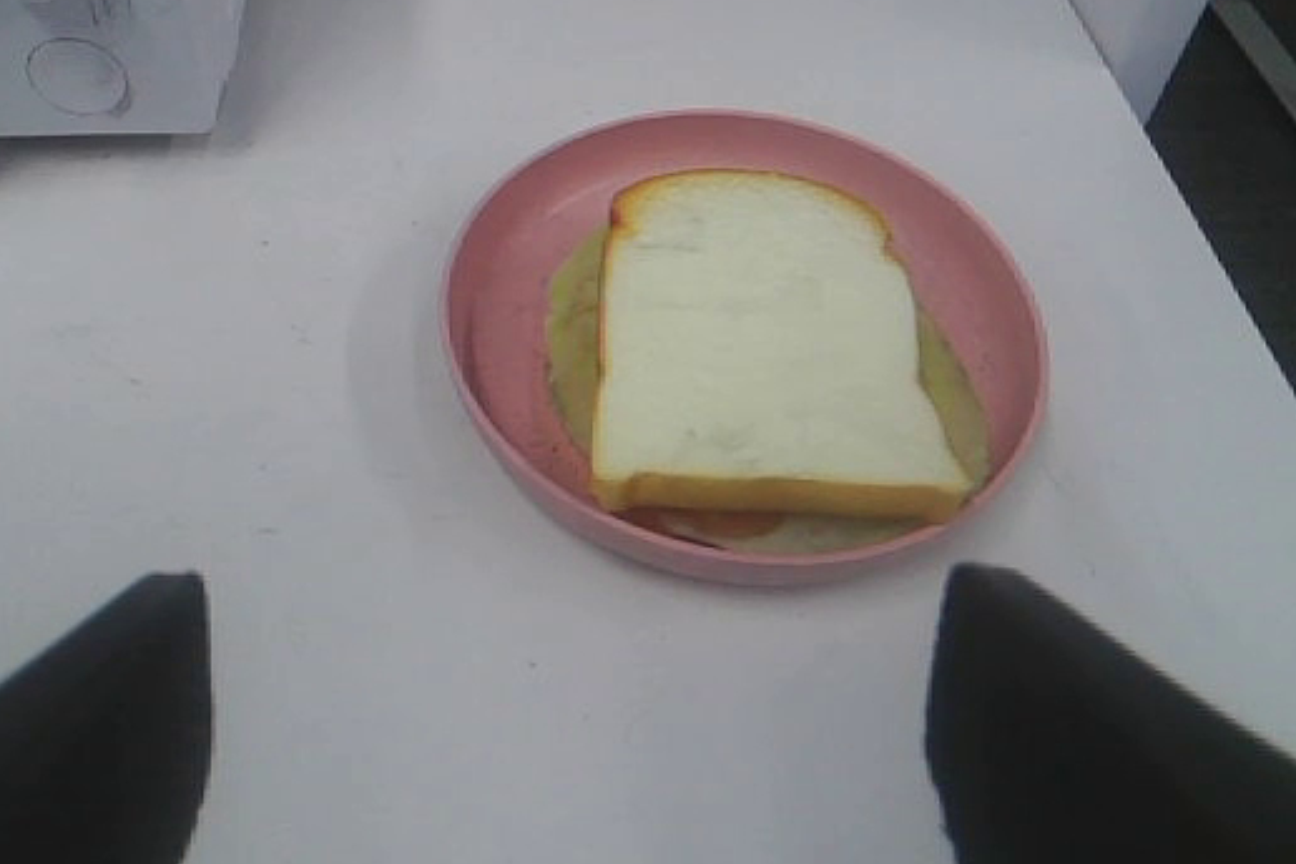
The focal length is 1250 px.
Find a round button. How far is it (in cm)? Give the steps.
Pixel: (79, 79)
Endpoints: (28, 76), (126, 76)
Apparent size = 126 - 28 = 98 px
Real size ≈ 3.6 cm
Depth = focal length × real size / apparent size = 1250 × 3.6 / 98 = 45.9 cm
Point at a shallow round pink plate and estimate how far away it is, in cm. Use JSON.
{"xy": [526, 229], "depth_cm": 48.1}
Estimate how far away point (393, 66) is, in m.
0.567
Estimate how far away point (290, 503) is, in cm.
41.5
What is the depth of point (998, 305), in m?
0.455
